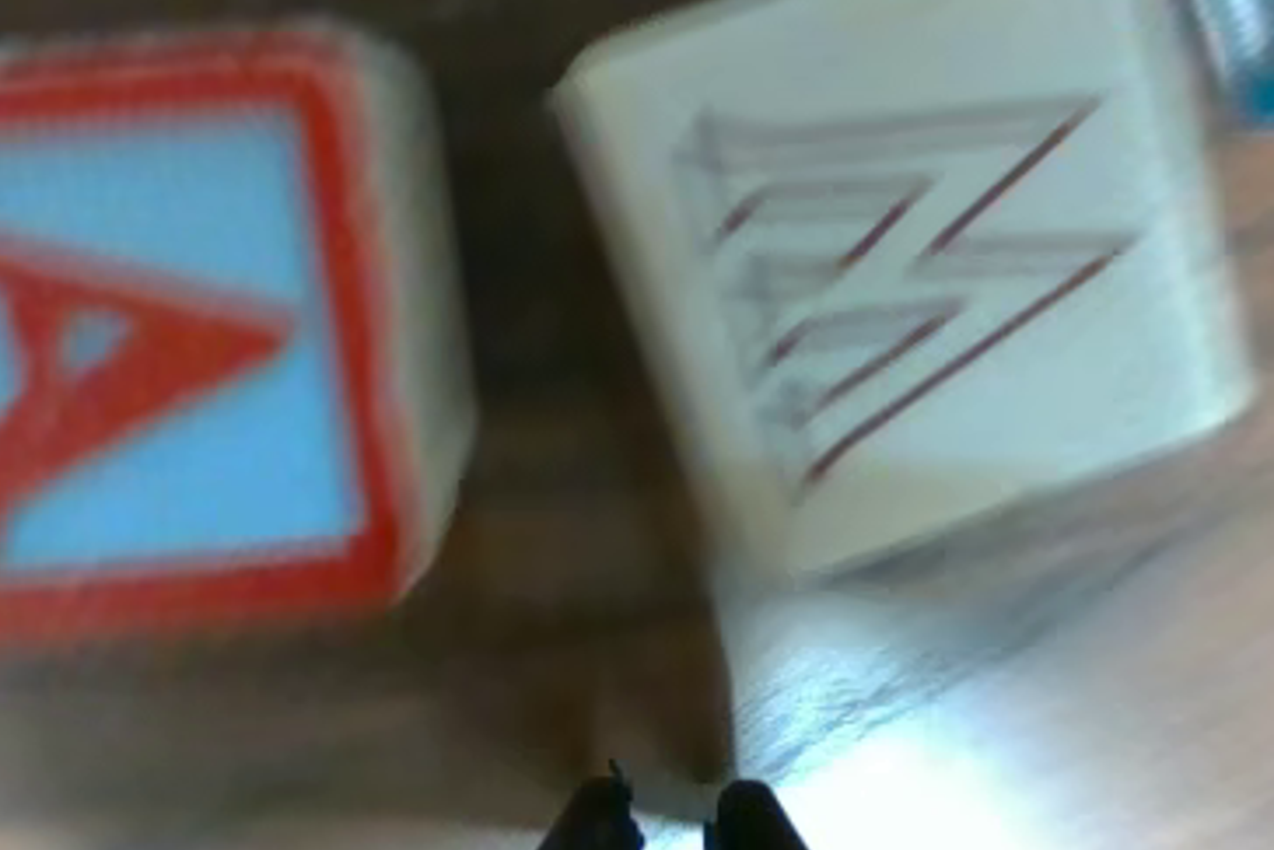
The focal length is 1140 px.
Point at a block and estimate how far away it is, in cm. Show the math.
Pixel: (110, 257)
Opposite edges: (80, 45), (138, 629)
Size in the image = sqrt((138 - 80)**2 + (629 - 45)**2) = 587 px
Real size ~ 3.0 cm
Depth = focal length * real size / size in the image = 1140 * 3.0 / 587 = 5.8 cm
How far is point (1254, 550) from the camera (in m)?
0.099
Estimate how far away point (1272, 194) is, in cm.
9.1
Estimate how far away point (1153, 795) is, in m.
0.105
